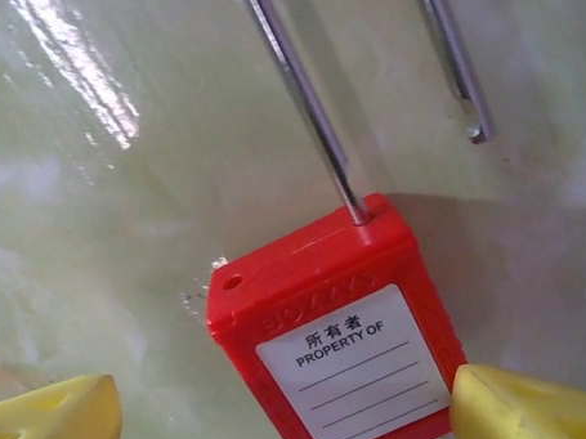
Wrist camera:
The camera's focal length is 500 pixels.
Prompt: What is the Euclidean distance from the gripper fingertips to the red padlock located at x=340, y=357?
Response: 1.2 centimetres

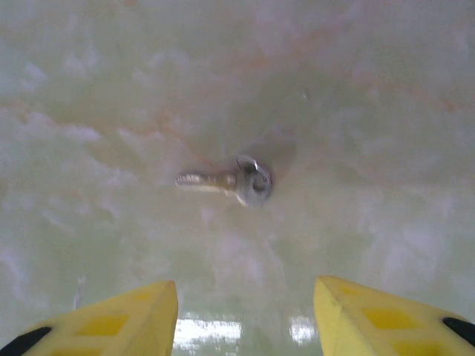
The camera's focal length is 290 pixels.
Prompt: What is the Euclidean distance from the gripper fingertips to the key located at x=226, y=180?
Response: 5.3 centimetres

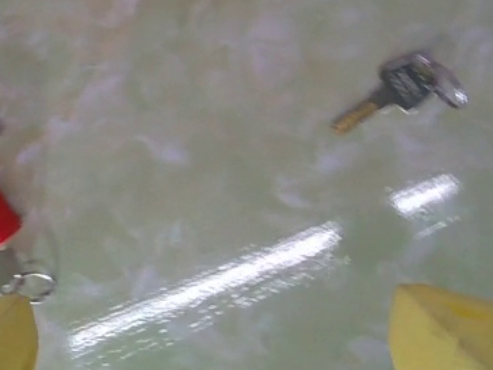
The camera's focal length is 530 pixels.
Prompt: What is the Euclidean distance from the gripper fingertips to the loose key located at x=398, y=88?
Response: 17.6 centimetres

